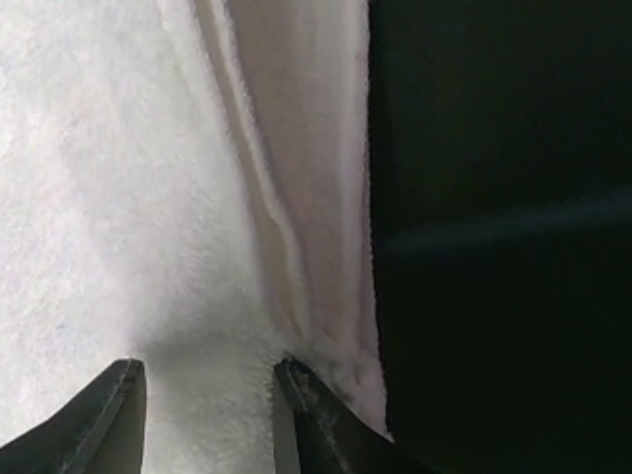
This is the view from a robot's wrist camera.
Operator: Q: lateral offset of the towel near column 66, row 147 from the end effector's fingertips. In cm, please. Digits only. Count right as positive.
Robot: -3.0
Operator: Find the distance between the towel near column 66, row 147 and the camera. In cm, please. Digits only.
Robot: 15.9
